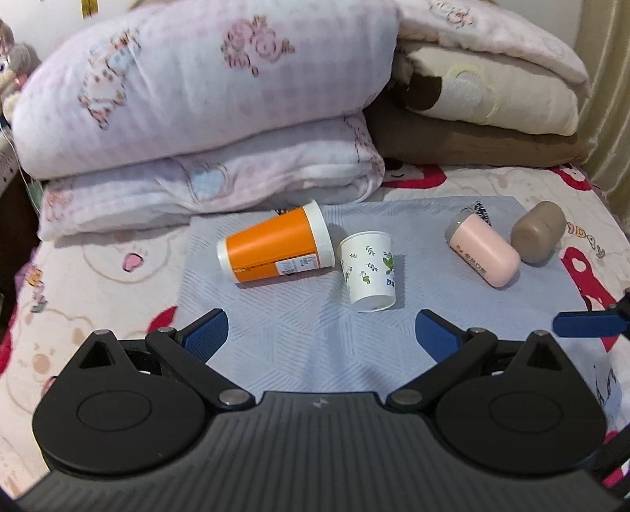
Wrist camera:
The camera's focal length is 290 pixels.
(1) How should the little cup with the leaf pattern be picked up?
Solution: Gently by its sides, without squeezing hard.
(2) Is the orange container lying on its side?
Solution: Yes, it is lying on its side.
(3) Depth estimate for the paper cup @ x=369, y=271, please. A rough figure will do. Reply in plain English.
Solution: Roughly 318 mm.
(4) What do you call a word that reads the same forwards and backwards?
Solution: A palindrome
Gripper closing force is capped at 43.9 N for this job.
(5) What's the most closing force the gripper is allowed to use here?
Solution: 43.9 N
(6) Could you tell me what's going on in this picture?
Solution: Black robotic grippers with blue-tipped fingers face a blue-grey cloth holding several cups and cup-like containers, with folded bedding piled behind.
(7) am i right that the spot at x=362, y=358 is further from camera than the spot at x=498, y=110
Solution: no
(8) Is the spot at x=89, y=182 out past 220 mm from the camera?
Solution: yes
